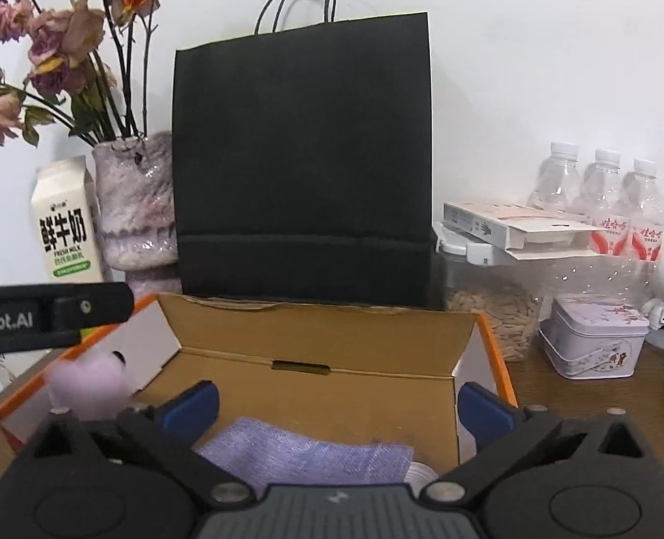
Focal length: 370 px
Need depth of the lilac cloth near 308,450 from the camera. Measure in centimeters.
About 23.1 cm.
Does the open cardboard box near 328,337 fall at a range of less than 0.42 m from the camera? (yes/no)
Yes.
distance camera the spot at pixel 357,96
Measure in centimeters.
Its depth is about 28.1 cm.
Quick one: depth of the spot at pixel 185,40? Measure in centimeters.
Its depth is about 39.2 cm.
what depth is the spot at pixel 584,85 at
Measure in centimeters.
Around 32.0 cm.
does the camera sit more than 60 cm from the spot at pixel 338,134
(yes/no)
No.
